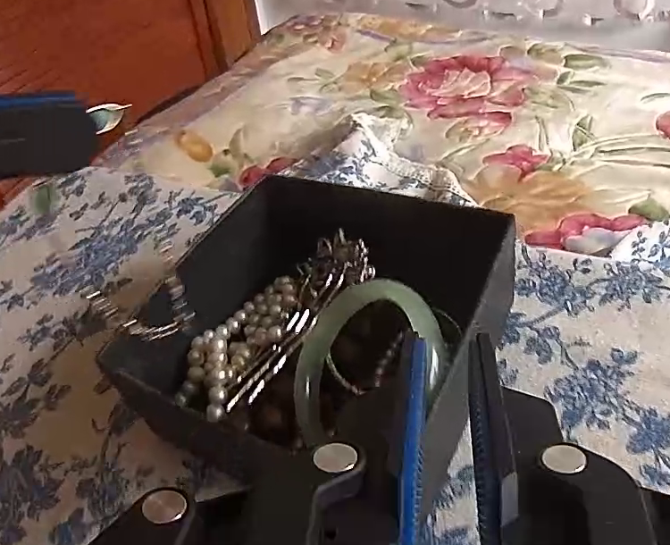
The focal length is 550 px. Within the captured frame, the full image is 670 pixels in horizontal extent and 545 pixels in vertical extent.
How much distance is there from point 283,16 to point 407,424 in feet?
7.921

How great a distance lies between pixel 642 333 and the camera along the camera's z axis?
222mm

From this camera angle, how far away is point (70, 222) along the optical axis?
390 mm

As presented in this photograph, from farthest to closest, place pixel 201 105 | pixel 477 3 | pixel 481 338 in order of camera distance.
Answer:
1. pixel 477 3
2. pixel 201 105
3. pixel 481 338

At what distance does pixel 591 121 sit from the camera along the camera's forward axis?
88.6 cm

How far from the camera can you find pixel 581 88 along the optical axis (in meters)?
0.974

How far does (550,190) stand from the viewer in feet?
2.440

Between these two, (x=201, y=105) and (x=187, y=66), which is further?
(x=187, y=66)

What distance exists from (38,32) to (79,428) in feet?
3.026

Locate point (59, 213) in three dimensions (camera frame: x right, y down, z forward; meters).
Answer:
(-0.225, -0.041, 0.405)

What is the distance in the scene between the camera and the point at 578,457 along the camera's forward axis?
0.076 m

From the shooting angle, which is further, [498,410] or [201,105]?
[201,105]

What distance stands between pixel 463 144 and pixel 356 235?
690 mm

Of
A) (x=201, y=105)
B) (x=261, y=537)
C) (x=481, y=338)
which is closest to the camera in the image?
(x=261, y=537)

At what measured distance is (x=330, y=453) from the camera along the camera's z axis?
3.31 inches

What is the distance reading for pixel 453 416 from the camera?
0.187 meters

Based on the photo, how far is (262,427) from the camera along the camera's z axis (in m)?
0.213

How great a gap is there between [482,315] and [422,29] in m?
1.252

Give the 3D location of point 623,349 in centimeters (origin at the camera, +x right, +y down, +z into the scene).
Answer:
(12.6, 3.7, 21.9)

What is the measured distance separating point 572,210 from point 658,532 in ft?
2.326

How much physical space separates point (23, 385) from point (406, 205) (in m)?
0.237

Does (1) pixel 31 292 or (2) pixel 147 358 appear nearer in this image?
(2) pixel 147 358

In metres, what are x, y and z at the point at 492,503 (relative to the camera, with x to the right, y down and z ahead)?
(0.022, 0.035, 0.075)
